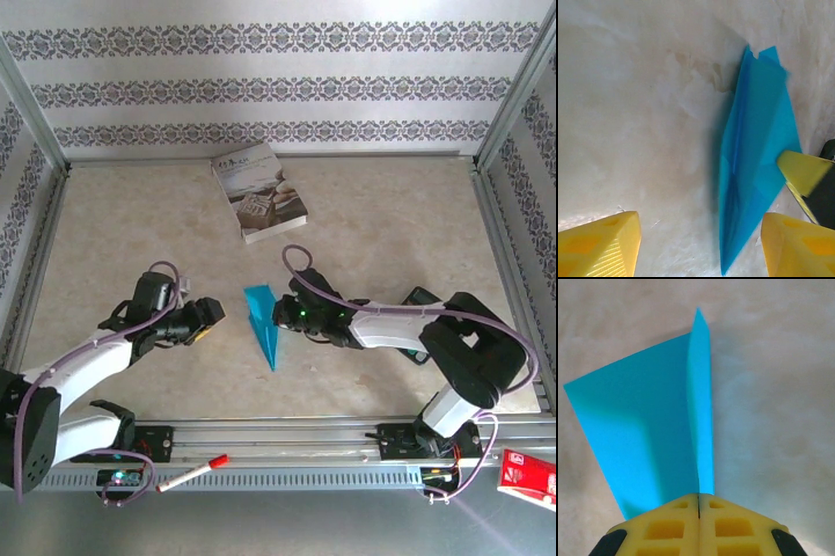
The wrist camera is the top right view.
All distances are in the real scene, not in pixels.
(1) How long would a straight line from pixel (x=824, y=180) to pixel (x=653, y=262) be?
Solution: 14.0 cm
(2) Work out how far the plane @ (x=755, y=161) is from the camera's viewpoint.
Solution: 18.2 cm
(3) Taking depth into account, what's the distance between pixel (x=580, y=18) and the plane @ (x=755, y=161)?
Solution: 14.7 cm
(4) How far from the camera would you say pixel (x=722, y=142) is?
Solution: 19.0 cm
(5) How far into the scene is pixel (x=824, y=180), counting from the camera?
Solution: 17.0 cm
